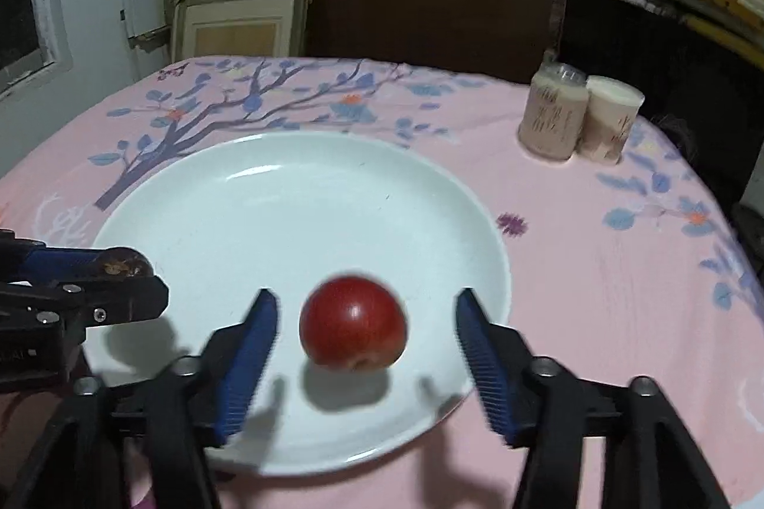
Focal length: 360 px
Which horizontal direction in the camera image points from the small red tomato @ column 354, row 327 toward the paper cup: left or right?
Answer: right
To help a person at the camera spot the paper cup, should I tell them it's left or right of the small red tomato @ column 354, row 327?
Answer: right
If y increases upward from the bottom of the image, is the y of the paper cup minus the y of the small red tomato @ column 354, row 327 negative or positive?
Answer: positive
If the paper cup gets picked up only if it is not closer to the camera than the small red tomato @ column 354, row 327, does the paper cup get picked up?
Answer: yes
